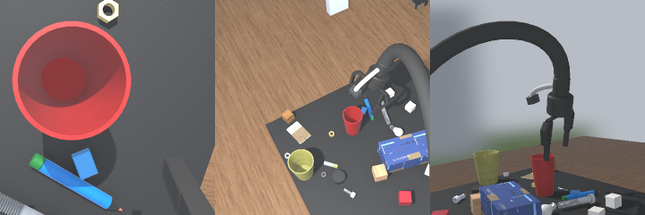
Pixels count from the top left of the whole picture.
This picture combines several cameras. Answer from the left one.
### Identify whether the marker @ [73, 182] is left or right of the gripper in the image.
I'm going with left.

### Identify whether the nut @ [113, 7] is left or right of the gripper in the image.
I'm going with right.

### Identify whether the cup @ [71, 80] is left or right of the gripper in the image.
I'm going with left.

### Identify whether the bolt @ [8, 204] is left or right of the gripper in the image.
I'm going with left.

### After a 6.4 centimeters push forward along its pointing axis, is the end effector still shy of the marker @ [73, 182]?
yes

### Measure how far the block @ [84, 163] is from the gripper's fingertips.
The block @ [84, 163] is 0.118 meters away.

